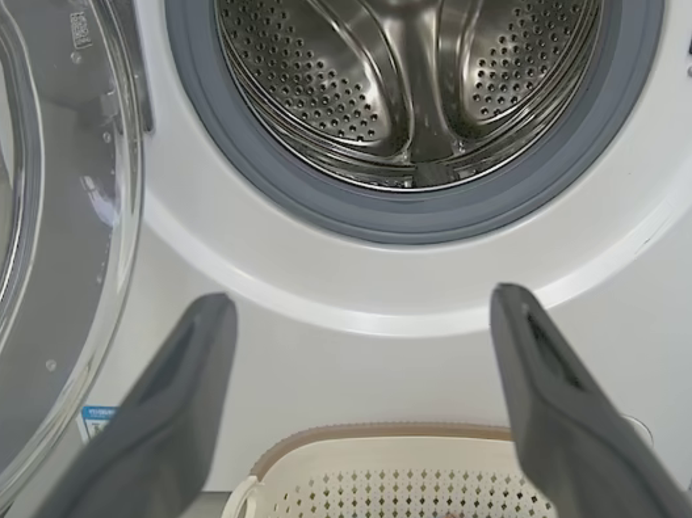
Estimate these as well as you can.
Input: Range to the spot at pixel x=416, y=384, in centimetres?
Output: 55.6
Input: Estimate the real-world distance between the spot at pixel x=416, y=384 and the spot at pixel x=479, y=430. Use centimetres.
Output: 6.3
Input: how far past the spot at pixel x=185, y=91 is the spot at pixel x=479, y=430, depth-wise
Use centimetres.
Output: 11.1
Input: depth from camera for the spot at pixel x=217, y=196
Use centimetres.
Output: 48.3
Input: Along the viewing direction, how far away is the spot at pixel x=411, y=408, in centimetres?
Output: 57.1
Input: Depth-wise, the spot at pixel x=573, y=415 or the spot at pixel x=648, y=66: which comes first?
Output: spot at pixel x=573, y=415
Input: I'm wondering how far the spot at pixel x=648, y=66 is from the spot at pixel x=217, y=196. Use centimetres.
Output: 31.6
